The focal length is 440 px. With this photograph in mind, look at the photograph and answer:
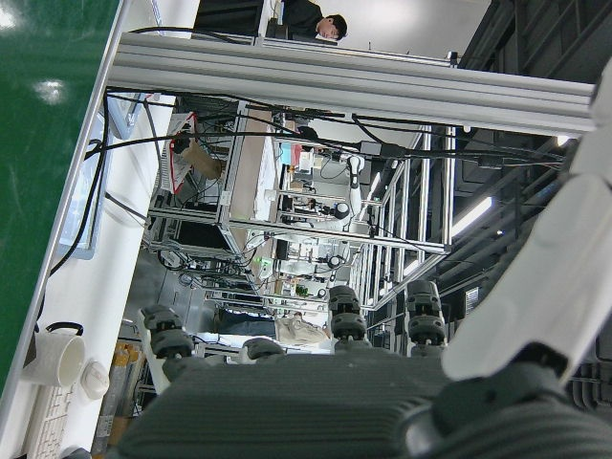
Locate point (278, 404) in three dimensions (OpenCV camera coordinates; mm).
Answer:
(-6, 37, 96)

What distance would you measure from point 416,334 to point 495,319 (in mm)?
147

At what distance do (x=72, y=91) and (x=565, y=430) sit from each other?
354mm

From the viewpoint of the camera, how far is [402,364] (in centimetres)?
11.5

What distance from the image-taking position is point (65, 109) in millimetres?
316

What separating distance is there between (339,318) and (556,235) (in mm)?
165

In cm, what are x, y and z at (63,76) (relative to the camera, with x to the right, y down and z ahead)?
(-17.0, -10.9, 30.8)

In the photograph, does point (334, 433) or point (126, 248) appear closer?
point (334, 433)

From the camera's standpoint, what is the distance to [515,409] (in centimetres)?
8.2

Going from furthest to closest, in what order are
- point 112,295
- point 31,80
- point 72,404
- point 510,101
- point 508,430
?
point 112,295, point 72,404, point 510,101, point 31,80, point 508,430

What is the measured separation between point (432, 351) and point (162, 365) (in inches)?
5.23

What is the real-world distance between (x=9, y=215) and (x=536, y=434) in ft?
0.970

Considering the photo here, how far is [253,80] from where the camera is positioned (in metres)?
0.529

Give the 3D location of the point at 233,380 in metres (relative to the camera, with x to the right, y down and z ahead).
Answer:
(-0.018, 0.035, 0.106)

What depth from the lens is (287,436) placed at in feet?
0.306

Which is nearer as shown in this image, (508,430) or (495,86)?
(508,430)

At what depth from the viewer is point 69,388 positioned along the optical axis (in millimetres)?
873

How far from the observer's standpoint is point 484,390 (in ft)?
0.292

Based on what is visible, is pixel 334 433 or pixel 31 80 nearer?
pixel 334 433

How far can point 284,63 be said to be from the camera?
530 millimetres

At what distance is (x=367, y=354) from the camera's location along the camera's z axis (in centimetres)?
12.1

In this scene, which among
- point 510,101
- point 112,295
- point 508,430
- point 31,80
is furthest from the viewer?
point 112,295
